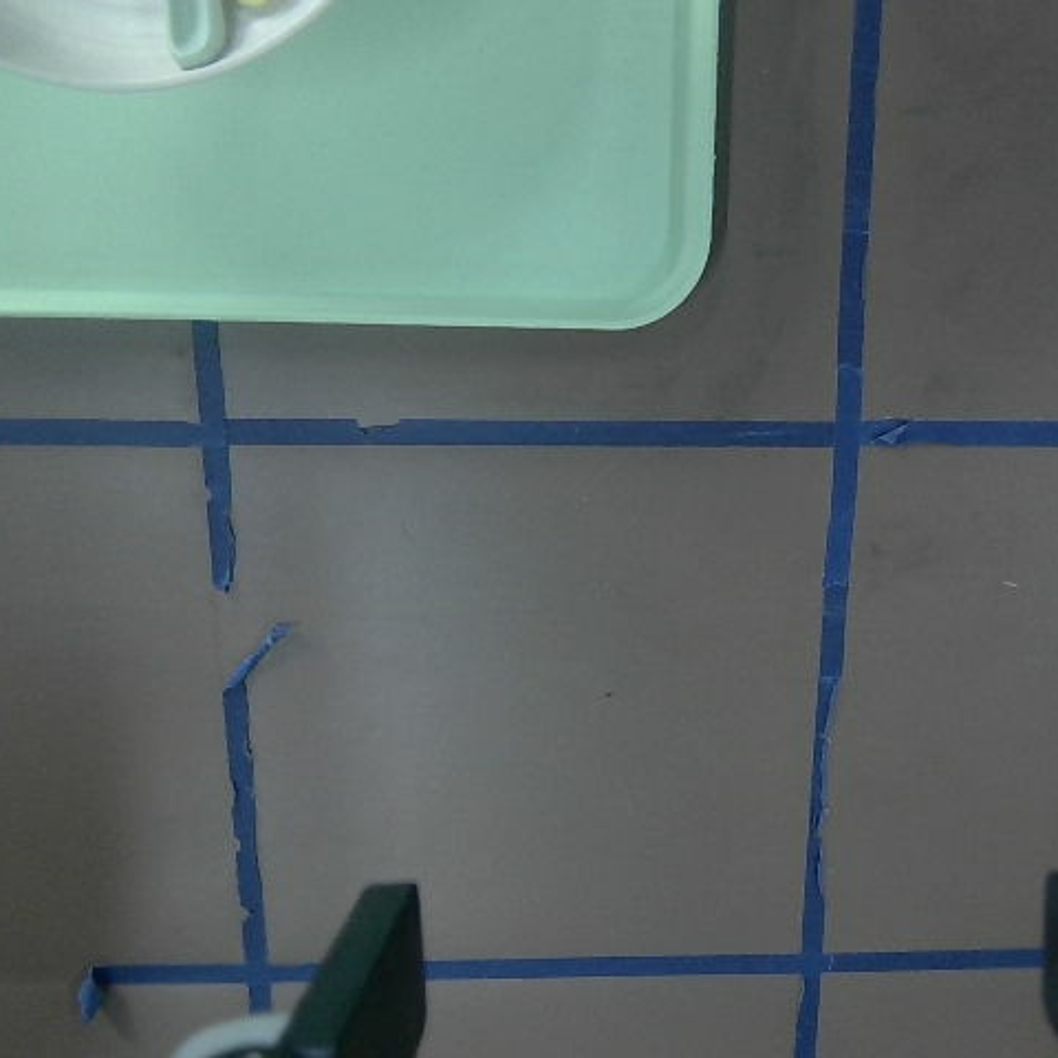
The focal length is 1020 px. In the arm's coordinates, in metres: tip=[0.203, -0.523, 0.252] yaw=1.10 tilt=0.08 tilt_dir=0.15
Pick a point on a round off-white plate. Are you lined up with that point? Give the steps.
Round off-white plate: at (69, 42)
Going straight down, the gripper lands at: (653, 568)
Gap right in the image ≈ -0.198 m
Gap up in the image ≈ 0.198 m
Image right, in the arm's axes = (cos(yaw), sin(yaw)) = (cos(1.10), sin(1.10)) = (0.454, 0.891)
Image up, in the arm's axes = (-sin(yaw), cos(yaw)) = (-0.891, 0.454)
Move = gap right × image right + gap up × image up = -0.198 × (0.454, 0.891) + 0.198 × (-0.891, 0.454) = (-0.266, -0.087) m
Target = tip + move = (0.203, -0.523) + (-0.266, -0.087) = (-0.063, -0.610) m
Length of the move = √((-0.266)² + (-0.087)²) = 0.280 m
Lined up (within 0.02 m)? 0.280 ≥ 0.02, so no
